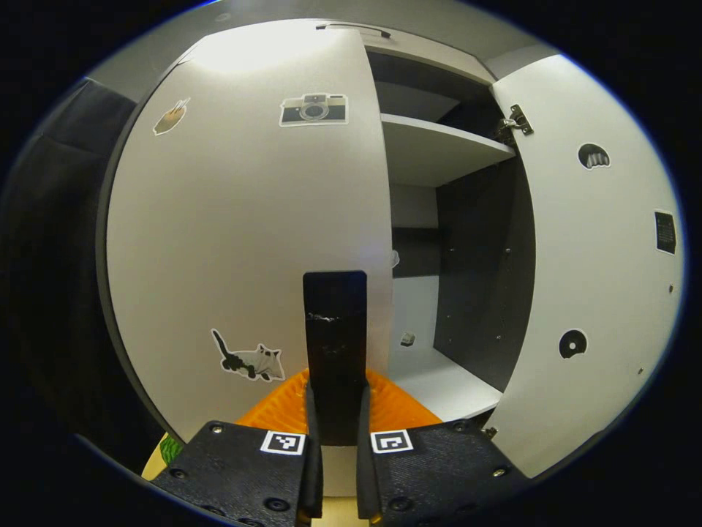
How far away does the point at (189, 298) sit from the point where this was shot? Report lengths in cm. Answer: 14.4 cm
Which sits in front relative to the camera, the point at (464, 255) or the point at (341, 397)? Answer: The point at (341, 397)
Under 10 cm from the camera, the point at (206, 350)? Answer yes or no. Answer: No
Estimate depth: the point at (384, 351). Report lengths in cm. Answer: 16.5 cm
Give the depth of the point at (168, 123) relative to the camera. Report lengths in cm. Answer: 12.4 cm
